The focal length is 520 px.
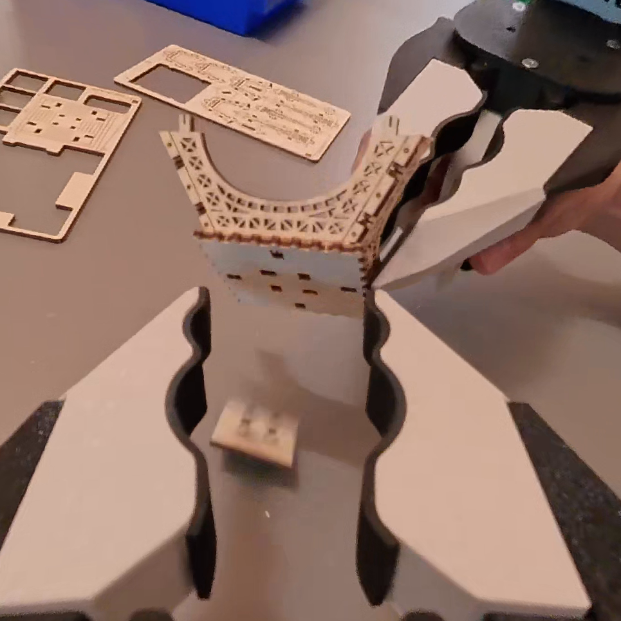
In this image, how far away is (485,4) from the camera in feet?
0.745

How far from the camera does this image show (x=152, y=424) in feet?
0.283

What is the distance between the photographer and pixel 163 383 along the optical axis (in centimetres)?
9.6

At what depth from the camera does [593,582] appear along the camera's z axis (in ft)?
0.211

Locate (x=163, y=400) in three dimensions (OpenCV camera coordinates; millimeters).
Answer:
(-27, 17, 92)

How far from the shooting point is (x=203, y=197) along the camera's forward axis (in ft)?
0.465

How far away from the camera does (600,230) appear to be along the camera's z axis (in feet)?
0.984

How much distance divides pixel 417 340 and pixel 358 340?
16.0cm

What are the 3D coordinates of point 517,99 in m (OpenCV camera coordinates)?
(0.078, -0.079, 0.209)

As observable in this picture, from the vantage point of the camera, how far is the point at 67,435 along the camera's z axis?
0.273ft

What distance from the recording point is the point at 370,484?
79mm

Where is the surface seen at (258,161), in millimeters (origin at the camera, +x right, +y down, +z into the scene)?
(-38, -99, 367)

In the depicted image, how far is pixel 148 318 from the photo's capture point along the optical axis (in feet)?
0.817
